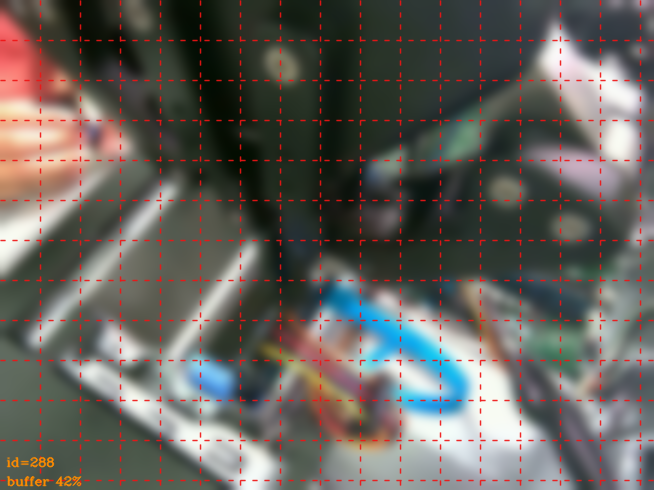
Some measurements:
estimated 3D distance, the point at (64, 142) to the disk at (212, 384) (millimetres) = 324
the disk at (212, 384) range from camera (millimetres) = 143
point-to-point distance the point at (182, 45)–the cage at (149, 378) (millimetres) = 119
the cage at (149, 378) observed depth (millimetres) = 148
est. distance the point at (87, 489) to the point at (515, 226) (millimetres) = 129
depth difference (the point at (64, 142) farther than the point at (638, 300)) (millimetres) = 53
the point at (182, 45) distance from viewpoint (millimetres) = 68
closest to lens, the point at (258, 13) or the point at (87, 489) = point at (258, 13)
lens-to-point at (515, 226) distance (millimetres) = 75
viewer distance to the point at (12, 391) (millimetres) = 130
